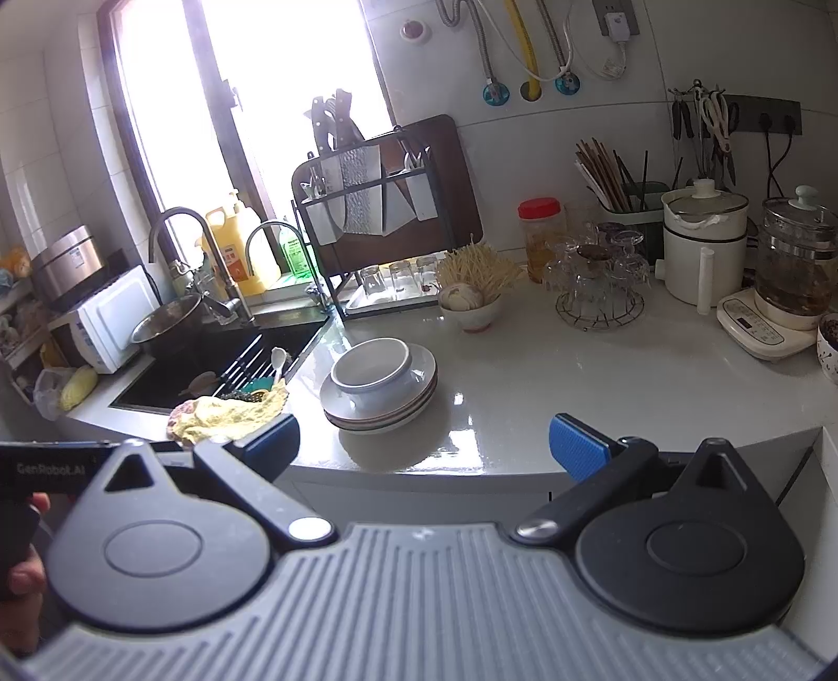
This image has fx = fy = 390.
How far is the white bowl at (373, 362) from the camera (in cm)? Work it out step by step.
Real size ≈ 12.0 cm
Edges: (335, 384), (407, 345)
Size in the image = √((407 − 335)² + (384 − 345)²) = 82 px
Depth = focal length × real size ÷ size in the image = 390 × 12.0 ÷ 82 = 57.1 cm
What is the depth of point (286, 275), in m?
1.185
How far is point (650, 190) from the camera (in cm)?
68.8
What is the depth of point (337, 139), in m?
0.677
